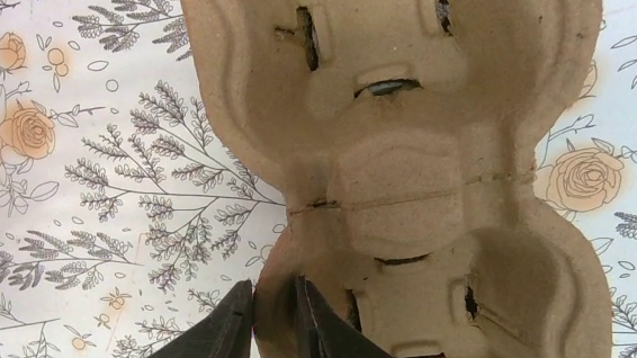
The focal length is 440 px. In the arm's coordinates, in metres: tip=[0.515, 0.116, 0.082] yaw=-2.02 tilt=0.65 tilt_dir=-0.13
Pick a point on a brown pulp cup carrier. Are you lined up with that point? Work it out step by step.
Brown pulp cup carrier: at (392, 90)
Spot straight below the gripper: (274, 290)
Offset right in the image ≈ 0.035 m
Offset up in the image ≈ 0.066 m
Image right, in the arm's axes = (cos(yaw), sin(yaw)) = (cos(-2.02), sin(-2.02)) = (-0.434, -0.901)
Image up, in the arm's axes = (-sin(yaw), cos(yaw)) = (0.901, -0.434)
Move = offset right · image right + offset up · image up = 0.035 · (-0.434, -0.901) + 0.066 · (0.901, -0.434) = (0.044, -0.060) m
Target = tip + move = (0.515, 0.116) + (0.044, -0.060) = (0.559, 0.056) m
Distance to move = √(0.044² + (-0.060)²) = 0.074 m
Lined up (within 0.02 m)? 0.074 ≥ 0.02, so no
